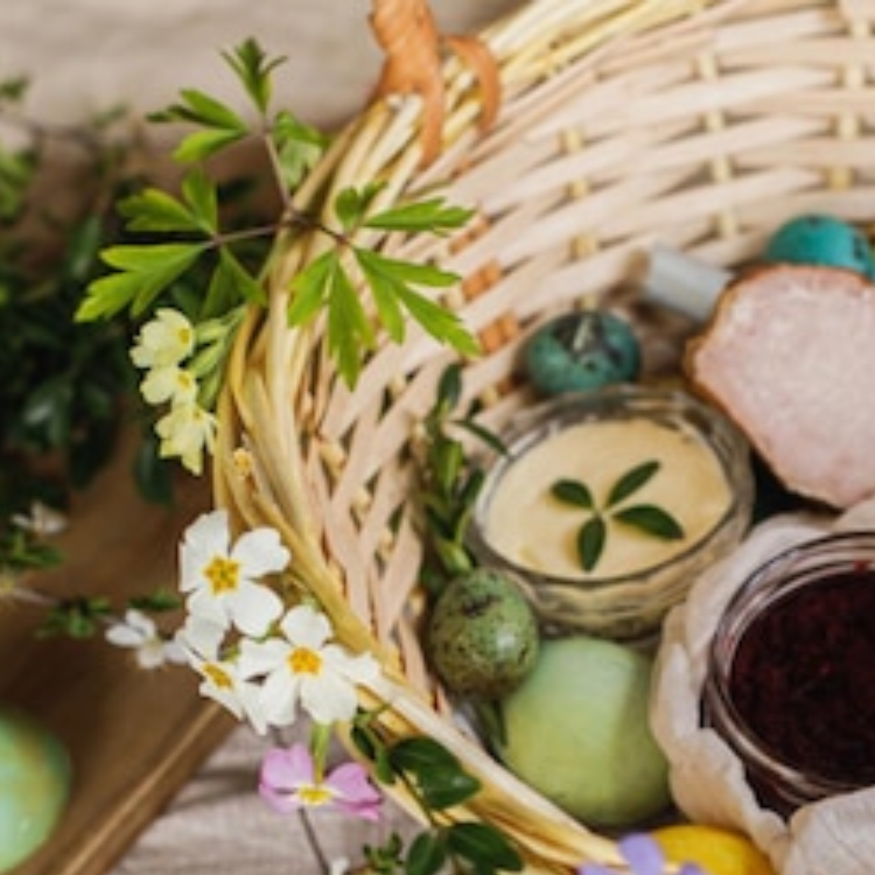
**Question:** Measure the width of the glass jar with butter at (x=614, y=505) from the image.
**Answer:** 70 millimetres

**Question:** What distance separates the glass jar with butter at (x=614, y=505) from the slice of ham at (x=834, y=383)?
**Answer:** 61 millimetres

